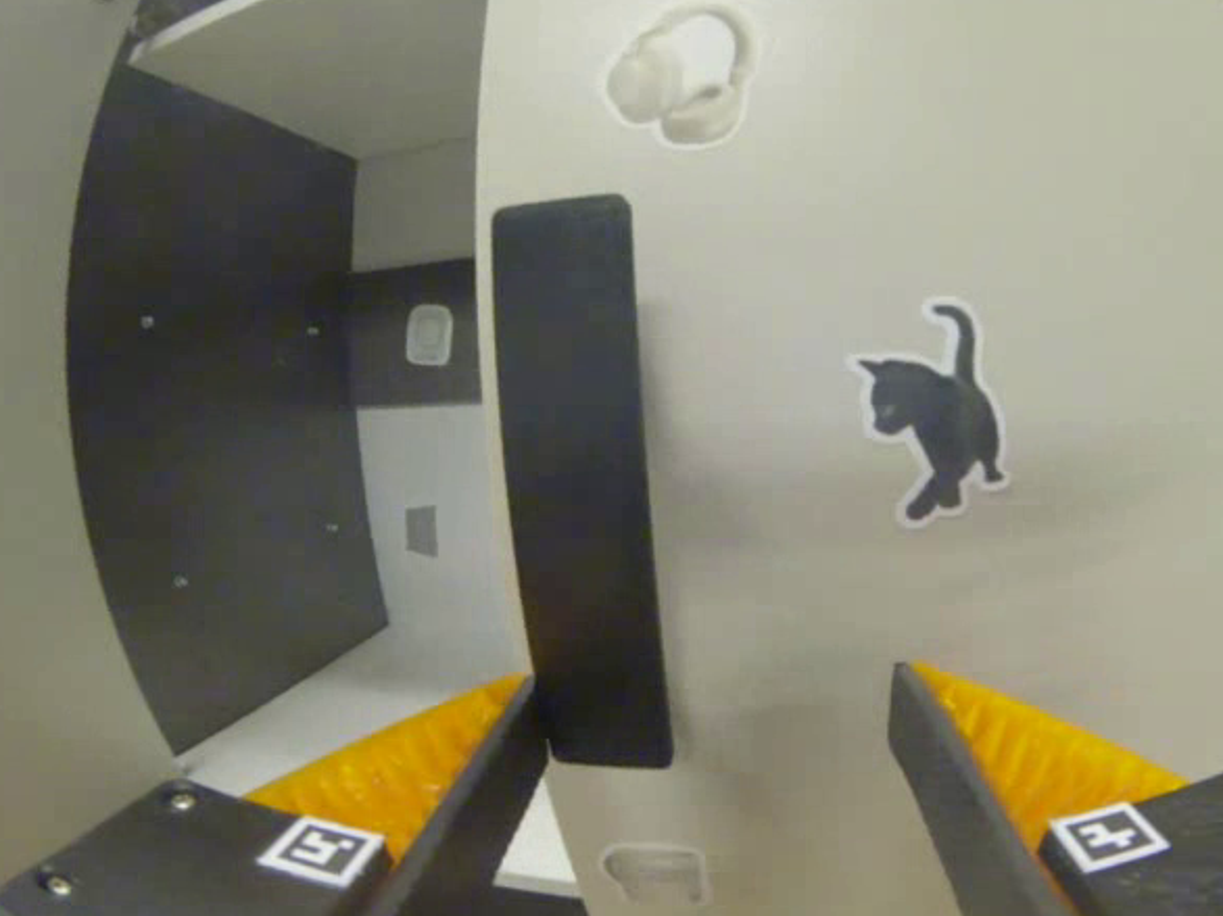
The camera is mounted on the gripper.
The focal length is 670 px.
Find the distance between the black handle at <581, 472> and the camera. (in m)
Its depth is about 0.133 m.

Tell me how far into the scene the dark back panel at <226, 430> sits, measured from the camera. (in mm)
Roughly 336 mm from the viewpoint.

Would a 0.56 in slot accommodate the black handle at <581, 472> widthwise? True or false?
False

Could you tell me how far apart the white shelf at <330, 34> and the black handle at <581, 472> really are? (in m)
Approximately 0.352 m.

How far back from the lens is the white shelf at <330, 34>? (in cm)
27.9 cm.

